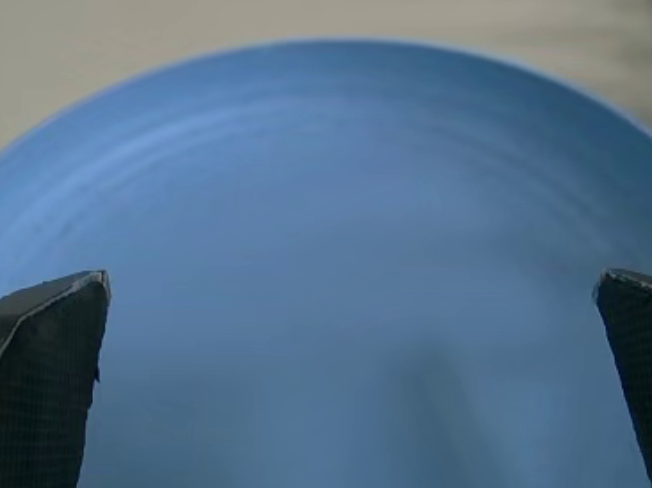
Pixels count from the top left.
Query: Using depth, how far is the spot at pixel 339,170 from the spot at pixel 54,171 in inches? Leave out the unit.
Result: 3.2
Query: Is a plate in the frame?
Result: Yes.
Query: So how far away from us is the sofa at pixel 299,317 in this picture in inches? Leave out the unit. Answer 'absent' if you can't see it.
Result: absent
